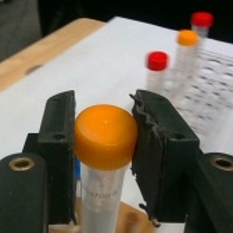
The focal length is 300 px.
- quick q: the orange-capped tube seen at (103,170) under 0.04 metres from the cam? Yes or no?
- No.
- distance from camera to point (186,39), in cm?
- The depth is 34.2 centimetres.
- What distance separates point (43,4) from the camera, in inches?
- 58.5 inches.
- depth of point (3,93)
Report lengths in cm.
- 44.5 centimetres or so.
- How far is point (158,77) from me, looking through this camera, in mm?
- Its depth is about 297 millimetres.
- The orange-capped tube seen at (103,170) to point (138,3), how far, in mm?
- They're about 1148 millimetres apart.
